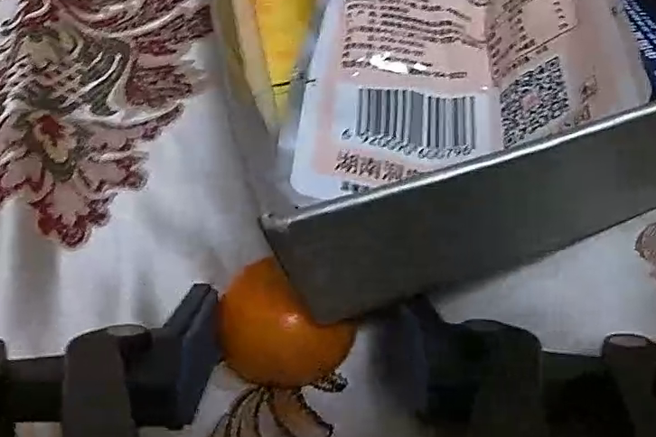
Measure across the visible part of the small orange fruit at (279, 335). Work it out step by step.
Actual size ≈ 2.9 cm
Endpoints: (226, 291), (326, 375)
Size in the image = √((326 - 226)² + (375 - 291)²) = 131 px
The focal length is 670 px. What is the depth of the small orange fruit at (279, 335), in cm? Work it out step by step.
Distance = focal length · actual size / size in the image = 670 · 2.9 / 131 = 14.8 cm
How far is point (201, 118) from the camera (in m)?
0.21
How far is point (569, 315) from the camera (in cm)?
12.5
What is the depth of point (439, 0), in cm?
19.0
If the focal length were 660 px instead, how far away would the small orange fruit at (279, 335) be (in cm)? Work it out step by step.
Distance = focal length · actual size / size in the image = 660 · 2.9 / 131 = 14.6 cm
